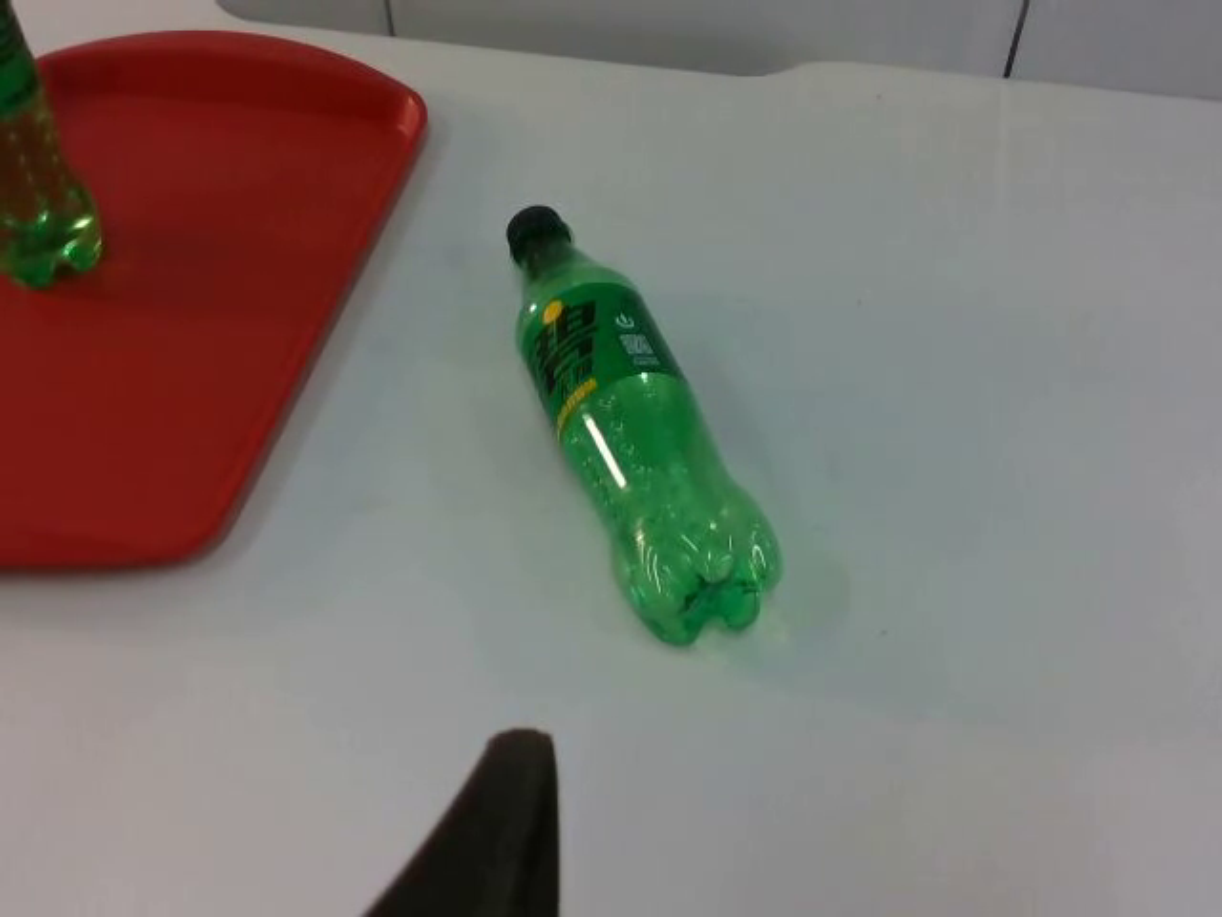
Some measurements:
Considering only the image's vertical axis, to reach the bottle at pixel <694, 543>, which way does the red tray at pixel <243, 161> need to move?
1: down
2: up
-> 1
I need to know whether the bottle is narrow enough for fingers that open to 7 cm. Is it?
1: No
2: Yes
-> 2
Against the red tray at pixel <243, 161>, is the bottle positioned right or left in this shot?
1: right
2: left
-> 1
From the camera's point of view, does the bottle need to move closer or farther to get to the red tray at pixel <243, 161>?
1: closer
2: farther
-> 2
